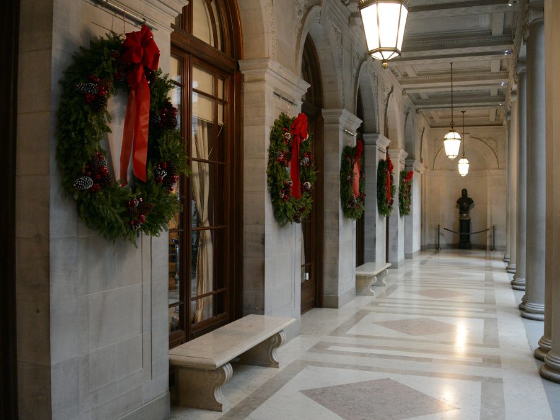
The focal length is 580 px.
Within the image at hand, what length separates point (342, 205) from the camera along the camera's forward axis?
1026cm

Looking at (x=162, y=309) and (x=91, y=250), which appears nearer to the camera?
(x=91, y=250)

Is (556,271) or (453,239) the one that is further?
(453,239)

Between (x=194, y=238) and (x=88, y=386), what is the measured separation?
2.37 m

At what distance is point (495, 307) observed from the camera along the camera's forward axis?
10.1 m

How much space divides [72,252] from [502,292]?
10207 millimetres

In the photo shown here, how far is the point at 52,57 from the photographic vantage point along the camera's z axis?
137 inches

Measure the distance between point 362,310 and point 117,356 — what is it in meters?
6.31

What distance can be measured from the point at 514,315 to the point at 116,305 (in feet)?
23.9

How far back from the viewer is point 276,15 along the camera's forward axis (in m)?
7.05

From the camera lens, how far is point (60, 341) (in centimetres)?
353

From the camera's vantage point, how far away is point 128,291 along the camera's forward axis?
4.18m

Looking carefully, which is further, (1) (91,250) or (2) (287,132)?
(2) (287,132)

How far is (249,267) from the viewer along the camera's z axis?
6.77m

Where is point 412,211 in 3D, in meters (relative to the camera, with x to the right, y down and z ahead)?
(4.72, 0.05, 20.96)

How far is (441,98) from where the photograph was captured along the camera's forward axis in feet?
64.2

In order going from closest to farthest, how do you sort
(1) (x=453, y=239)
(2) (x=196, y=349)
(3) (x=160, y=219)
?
1. (3) (x=160, y=219)
2. (2) (x=196, y=349)
3. (1) (x=453, y=239)

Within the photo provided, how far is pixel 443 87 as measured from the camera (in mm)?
16441

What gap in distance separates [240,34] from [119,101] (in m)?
3.13

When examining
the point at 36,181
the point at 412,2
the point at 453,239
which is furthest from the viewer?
the point at 453,239

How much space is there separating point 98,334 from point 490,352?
4965 mm

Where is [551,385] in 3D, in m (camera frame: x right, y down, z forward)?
(2.56, 1.66, 5.61)

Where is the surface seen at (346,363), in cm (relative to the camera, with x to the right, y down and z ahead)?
(73, 168, 643)
